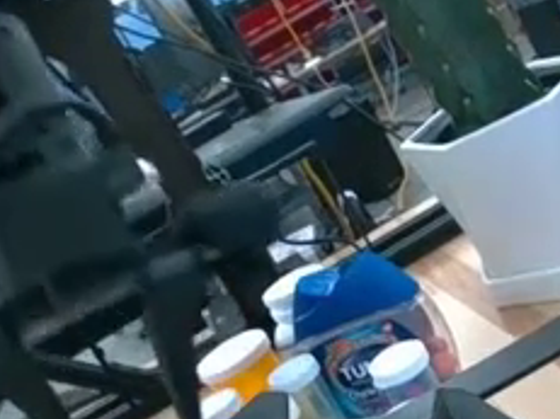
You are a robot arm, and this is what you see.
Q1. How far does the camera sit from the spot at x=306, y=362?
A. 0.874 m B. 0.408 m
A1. B

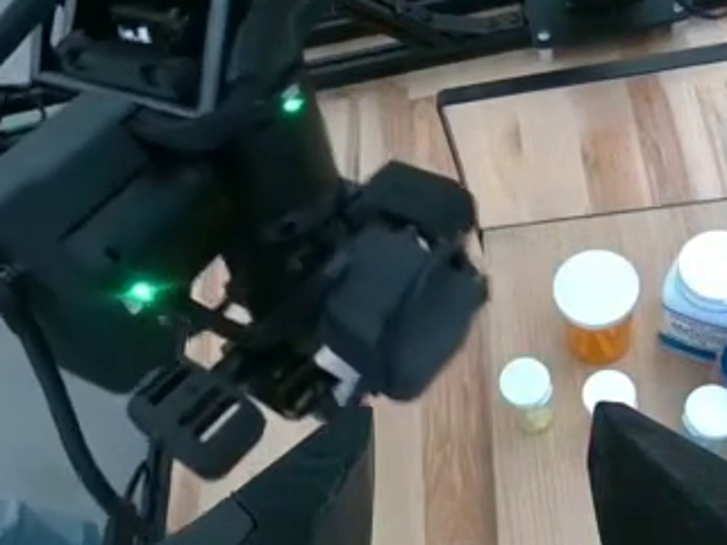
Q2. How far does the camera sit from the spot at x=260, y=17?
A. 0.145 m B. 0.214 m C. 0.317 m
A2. B

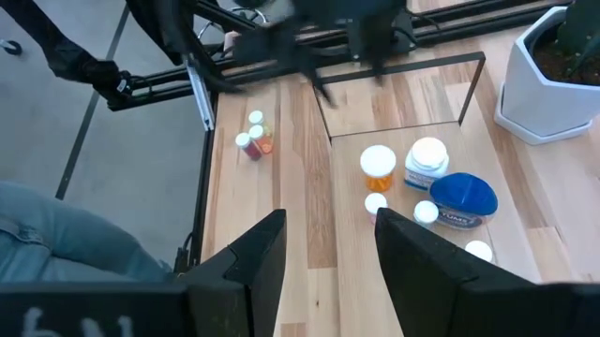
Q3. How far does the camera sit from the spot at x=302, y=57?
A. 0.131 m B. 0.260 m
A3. B

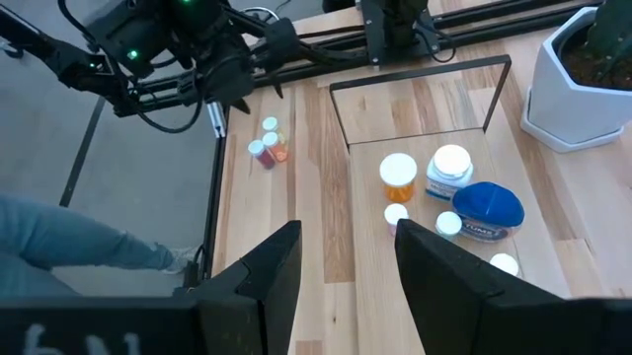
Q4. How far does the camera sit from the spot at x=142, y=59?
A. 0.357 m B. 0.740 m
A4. A

